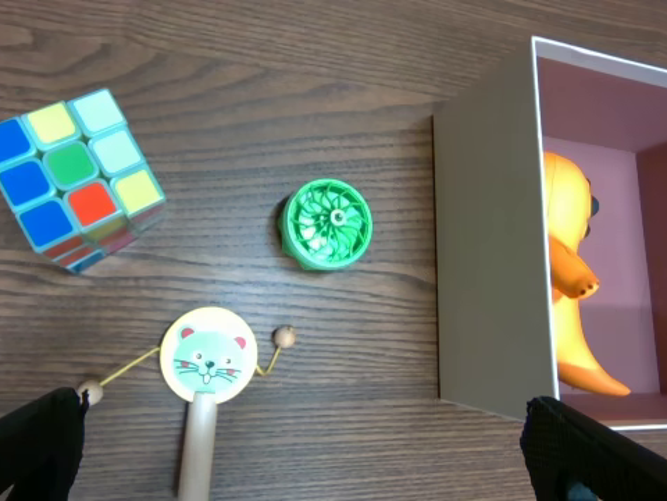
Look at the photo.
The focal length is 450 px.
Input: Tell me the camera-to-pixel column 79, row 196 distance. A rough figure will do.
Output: 179 mm
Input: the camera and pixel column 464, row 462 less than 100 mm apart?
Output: no
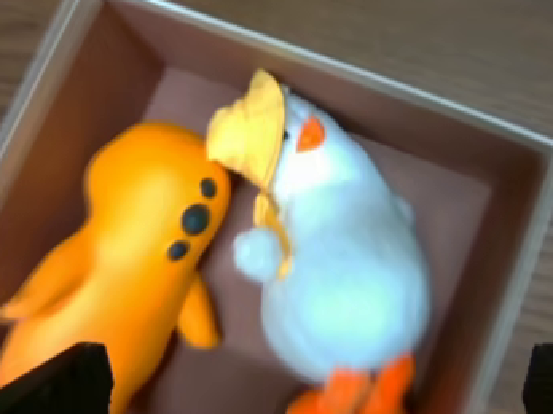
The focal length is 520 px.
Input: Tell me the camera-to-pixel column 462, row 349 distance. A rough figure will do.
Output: 203 mm
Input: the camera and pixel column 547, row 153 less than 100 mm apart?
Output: no
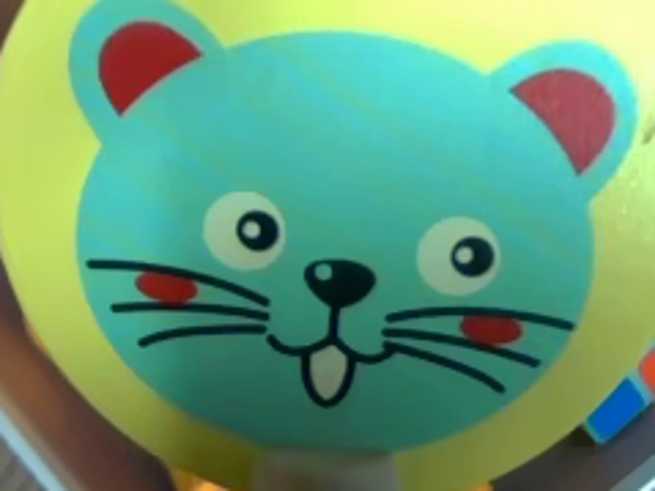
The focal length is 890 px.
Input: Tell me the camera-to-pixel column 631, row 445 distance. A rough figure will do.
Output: 225 mm
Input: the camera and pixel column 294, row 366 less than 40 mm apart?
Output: no
